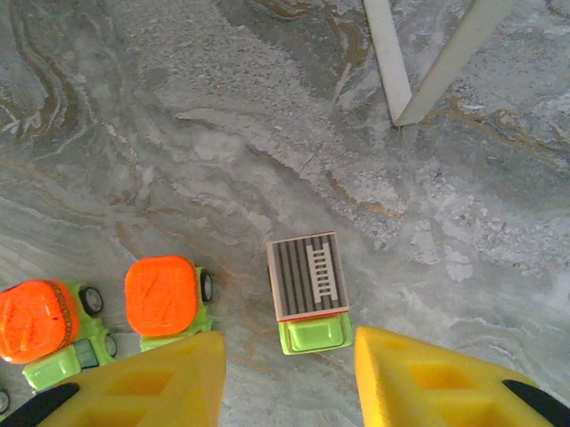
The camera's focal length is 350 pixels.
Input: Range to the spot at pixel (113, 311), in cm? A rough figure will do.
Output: 16 centimetres
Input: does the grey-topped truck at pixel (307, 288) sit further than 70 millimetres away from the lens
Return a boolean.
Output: true
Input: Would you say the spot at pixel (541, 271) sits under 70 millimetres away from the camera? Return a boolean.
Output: false
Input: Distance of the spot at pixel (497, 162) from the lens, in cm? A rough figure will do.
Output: 16 centimetres
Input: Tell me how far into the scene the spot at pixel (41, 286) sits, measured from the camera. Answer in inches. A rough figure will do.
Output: 5 inches
